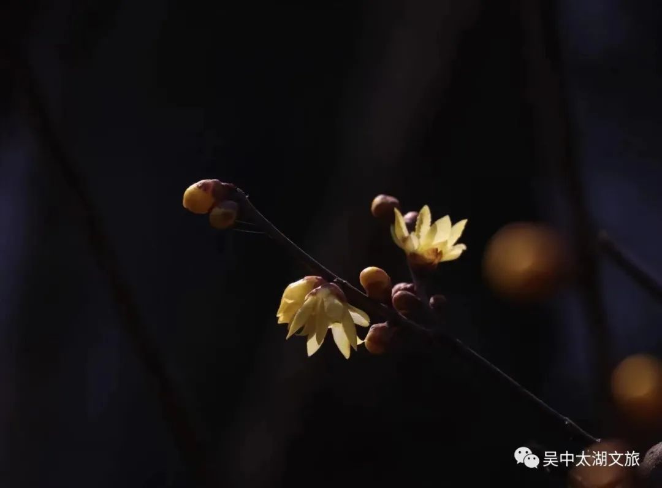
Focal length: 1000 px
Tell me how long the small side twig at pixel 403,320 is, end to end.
I'd guess 0.10 meters.

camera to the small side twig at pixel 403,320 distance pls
Estimated at 0.24 meters.

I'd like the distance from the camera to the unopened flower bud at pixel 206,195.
0.24 meters, roughly.

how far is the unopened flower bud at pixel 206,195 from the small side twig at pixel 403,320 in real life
I'd say 0.06 meters.

